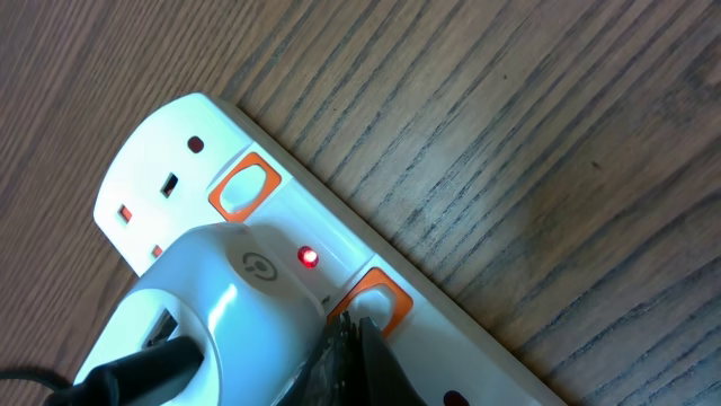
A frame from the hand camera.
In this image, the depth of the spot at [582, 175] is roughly 10.2 cm.
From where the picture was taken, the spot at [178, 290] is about 8.1 cm away.
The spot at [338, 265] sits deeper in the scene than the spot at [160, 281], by 2.1 cm.
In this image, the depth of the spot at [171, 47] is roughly 15.5 cm.
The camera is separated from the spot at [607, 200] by 10.0 cm.
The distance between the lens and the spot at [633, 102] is 9.8 cm.
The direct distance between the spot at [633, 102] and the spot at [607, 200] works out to 2.7 cm.
